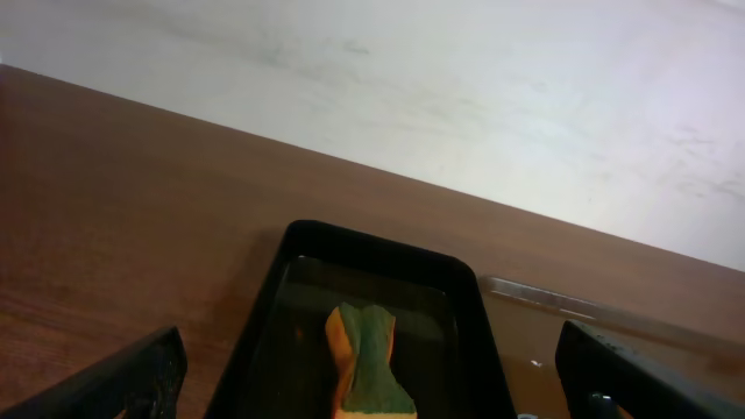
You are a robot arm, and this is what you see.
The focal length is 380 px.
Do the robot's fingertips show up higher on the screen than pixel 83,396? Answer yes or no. yes
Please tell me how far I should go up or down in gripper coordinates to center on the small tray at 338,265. down by 14.7 cm
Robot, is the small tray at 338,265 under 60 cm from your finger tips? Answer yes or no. yes
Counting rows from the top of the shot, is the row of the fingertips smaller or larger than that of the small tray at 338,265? larger
